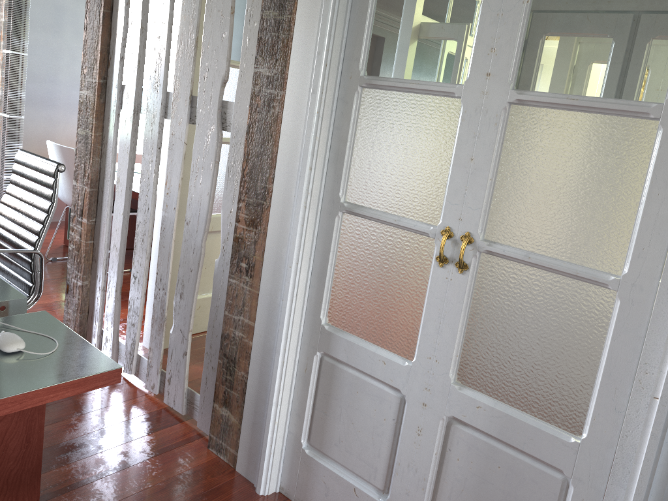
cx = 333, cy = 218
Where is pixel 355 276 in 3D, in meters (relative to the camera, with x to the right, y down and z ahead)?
(0.07, 0.19, 1.91)

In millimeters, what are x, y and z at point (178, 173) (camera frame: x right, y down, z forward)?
(-669, -193, 2482)

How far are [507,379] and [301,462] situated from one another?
35.1 inches

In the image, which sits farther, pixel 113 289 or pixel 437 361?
pixel 113 289

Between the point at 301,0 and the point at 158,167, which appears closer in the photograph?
the point at 301,0

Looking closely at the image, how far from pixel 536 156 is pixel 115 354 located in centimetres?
230

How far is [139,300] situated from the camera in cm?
272

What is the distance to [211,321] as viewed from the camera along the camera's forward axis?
2.38 m

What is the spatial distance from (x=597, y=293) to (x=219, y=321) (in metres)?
1.47

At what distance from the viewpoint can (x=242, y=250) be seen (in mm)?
2174

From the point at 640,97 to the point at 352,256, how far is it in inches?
37.6

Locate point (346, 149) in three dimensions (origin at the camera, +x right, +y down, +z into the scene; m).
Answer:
(0.04, -0.23, 1.89)

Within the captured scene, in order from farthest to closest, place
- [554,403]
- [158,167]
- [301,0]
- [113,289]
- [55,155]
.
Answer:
[55,155]
[113,289]
[158,167]
[301,0]
[554,403]

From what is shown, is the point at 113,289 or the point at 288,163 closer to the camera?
the point at 288,163

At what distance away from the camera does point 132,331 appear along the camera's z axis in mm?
2771

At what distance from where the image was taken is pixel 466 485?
1.67 metres

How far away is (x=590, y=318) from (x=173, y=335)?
69.9 inches

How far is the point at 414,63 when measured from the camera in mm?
1733

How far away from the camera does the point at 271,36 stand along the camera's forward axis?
2032mm

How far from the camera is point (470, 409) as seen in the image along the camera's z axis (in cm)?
164

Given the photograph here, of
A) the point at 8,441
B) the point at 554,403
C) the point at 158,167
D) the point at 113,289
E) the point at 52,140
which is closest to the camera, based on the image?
the point at 554,403

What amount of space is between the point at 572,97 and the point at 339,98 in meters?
0.74

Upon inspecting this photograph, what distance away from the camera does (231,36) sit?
2.25 m
